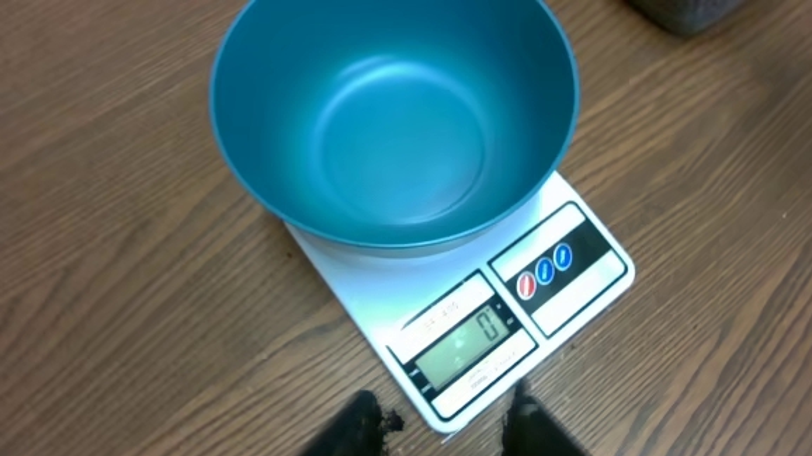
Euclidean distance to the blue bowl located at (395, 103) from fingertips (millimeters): 218
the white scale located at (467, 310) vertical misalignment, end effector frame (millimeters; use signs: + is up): -69
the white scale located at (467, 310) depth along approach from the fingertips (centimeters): 14
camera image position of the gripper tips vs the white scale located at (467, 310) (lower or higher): lower
